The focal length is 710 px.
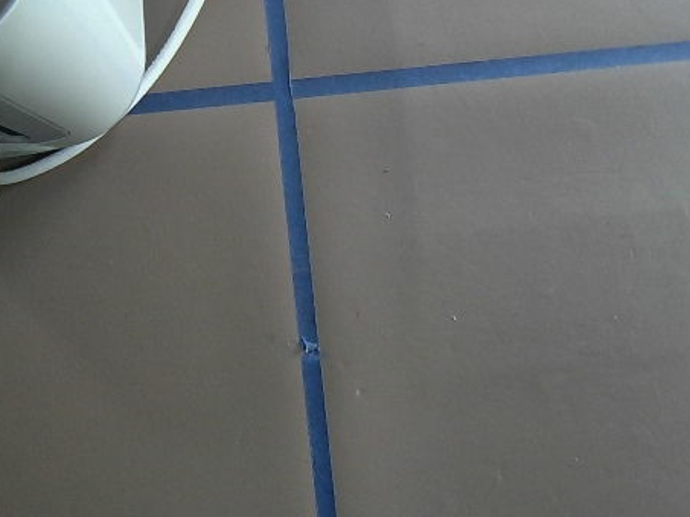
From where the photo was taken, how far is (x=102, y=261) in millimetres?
353

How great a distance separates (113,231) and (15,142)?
69 mm

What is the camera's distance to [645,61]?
0.377m

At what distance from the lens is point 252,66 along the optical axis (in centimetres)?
35.9

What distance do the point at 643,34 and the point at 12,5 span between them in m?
0.312

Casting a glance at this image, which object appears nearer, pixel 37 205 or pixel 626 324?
pixel 37 205

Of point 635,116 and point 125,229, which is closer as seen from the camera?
point 125,229

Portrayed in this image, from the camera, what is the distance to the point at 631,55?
1.237 ft

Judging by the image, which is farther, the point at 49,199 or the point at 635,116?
the point at 635,116

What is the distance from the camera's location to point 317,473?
365 millimetres

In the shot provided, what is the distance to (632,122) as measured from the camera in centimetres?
37.8

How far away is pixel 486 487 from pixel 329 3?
26.2cm

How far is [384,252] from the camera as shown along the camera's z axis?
367mm

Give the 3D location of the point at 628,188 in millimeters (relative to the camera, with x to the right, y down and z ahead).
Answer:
(146, -36, 378)

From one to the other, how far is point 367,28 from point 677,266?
0.202 metres

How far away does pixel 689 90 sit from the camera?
1.246ft

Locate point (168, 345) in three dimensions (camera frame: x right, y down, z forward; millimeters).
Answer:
(-90, 44, 357)

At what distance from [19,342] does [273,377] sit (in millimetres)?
131

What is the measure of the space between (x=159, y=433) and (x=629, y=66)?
307 mm

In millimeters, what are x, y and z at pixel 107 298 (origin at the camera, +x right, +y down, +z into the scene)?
(-121, 20, 354)

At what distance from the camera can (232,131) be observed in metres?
0.359
